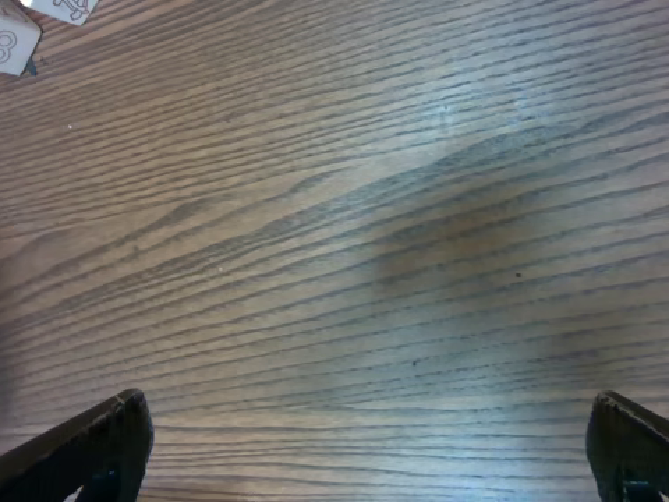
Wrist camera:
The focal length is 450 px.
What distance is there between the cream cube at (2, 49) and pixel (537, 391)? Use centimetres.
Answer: about 33.1 cm
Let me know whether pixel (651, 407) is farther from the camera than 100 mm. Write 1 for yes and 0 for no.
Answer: 1
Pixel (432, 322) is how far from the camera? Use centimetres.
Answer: about 21.5 cm
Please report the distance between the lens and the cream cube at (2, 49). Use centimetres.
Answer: about 25.7 cm
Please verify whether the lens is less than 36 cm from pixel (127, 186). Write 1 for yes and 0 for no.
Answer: 1
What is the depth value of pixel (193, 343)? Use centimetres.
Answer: about 25.9 cm
